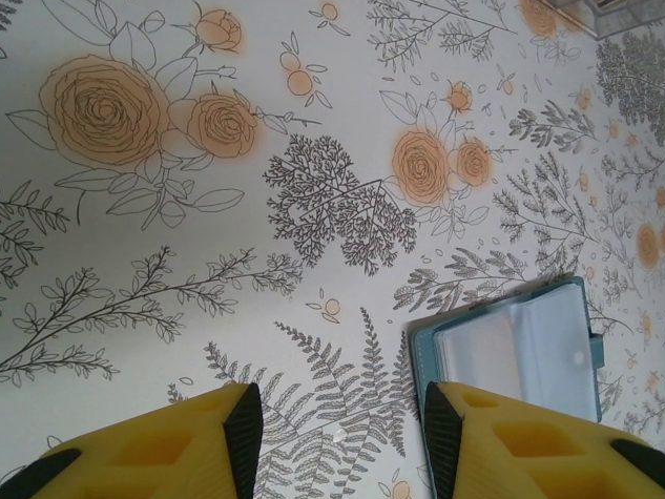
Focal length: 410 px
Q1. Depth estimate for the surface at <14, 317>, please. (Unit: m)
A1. 0.128 m

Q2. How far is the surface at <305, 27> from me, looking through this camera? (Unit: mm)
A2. 188 mm

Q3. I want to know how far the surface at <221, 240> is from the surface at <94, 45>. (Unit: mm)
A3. 81 mm

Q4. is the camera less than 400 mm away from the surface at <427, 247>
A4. yep

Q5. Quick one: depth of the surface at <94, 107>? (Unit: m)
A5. 0.143 m

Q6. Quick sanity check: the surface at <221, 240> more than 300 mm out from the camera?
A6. nope

